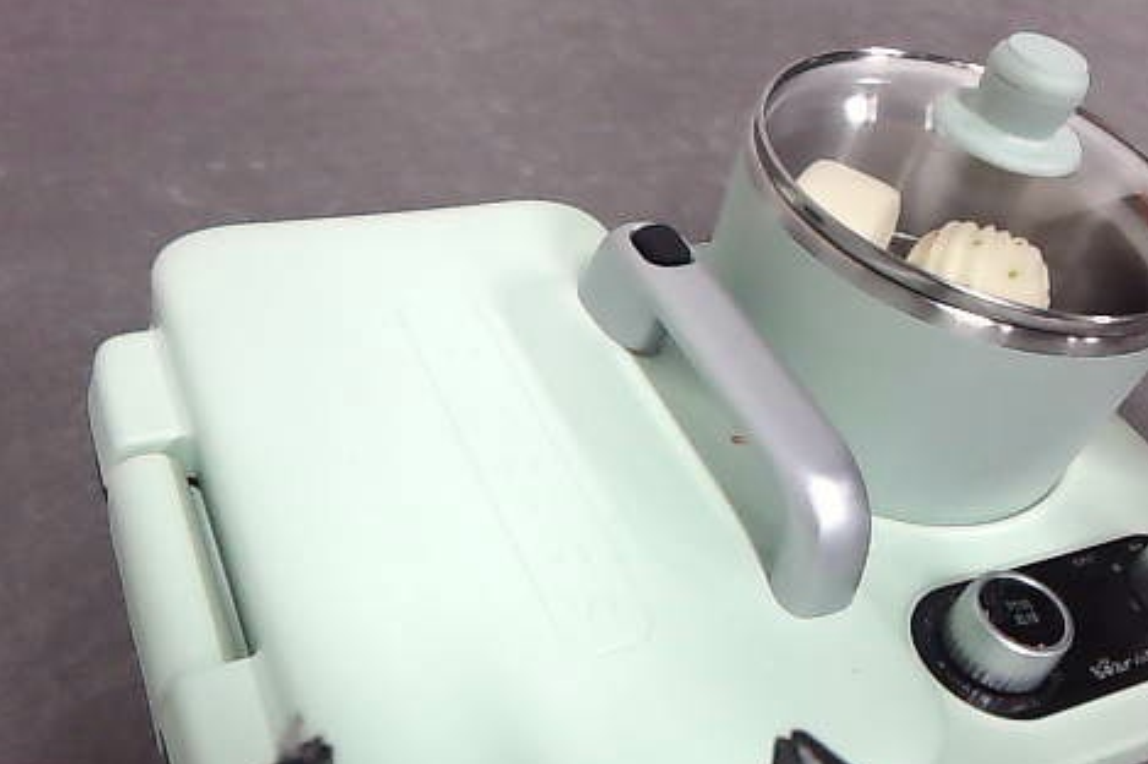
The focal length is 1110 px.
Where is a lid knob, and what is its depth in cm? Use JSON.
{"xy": [1009, 123], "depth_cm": 35.8}
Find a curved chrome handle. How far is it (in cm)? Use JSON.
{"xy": [644, 285], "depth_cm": 33.8}
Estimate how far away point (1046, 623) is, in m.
0.336
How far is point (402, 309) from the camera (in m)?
0.360
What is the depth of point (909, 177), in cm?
41.2
